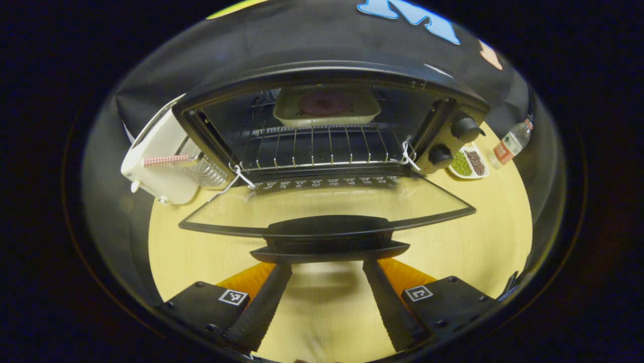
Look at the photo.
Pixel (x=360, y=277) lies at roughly 7.1in from the camera.
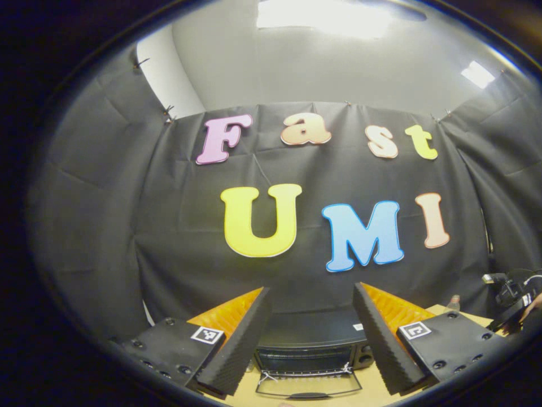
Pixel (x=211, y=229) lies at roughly 30.4in from the camera.
